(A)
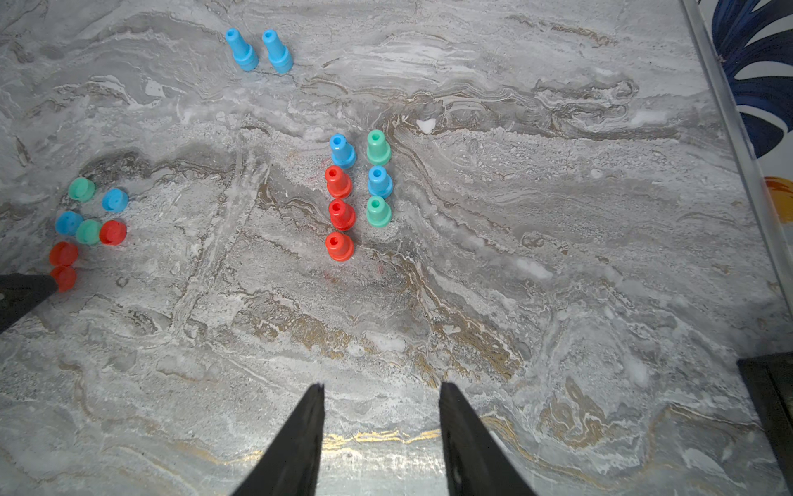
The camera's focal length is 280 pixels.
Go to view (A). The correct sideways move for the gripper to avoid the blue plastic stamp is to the right.
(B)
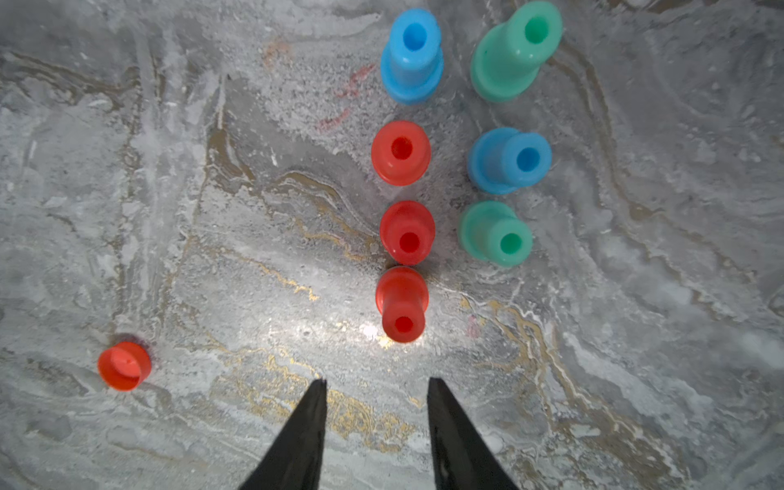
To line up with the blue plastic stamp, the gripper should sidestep right.
